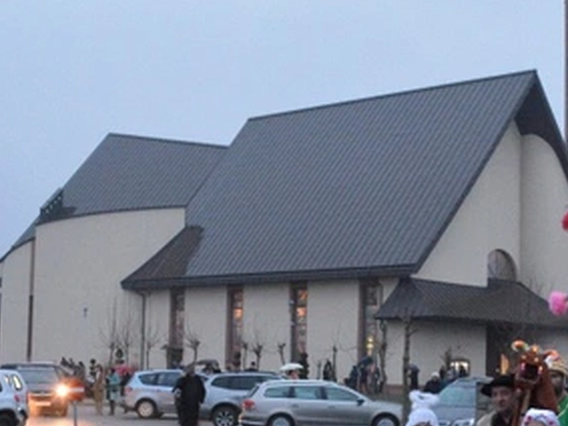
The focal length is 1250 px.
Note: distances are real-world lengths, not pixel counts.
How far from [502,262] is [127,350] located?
19157 mm

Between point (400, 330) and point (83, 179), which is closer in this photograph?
point (400, 330)

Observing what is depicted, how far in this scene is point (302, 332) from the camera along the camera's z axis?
53.9 metres

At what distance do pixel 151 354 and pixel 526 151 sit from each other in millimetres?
20319

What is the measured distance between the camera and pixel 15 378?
2895cm

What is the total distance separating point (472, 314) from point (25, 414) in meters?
24.0

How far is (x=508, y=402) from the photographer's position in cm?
785

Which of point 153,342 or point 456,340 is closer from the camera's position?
point 456,340

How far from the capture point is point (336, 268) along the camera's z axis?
51.3m

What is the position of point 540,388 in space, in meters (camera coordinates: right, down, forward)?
(1.61, 1.10, 7.71)

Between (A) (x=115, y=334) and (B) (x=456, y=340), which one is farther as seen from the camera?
(A) (x=115, y=334)

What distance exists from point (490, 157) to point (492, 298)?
6003 millimetres

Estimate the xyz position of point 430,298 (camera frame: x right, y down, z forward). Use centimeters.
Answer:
(573, 334, 4862)

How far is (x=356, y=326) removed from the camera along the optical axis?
5125 centimetres

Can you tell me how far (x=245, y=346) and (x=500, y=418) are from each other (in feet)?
157

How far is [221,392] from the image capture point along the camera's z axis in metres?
35.5

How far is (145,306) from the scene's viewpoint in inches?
2441

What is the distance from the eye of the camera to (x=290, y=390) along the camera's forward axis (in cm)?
3259

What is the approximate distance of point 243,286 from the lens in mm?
56673

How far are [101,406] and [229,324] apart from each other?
14936 mm

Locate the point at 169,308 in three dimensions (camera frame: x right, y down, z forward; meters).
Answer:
(-5.48, 4.60, 60.52)
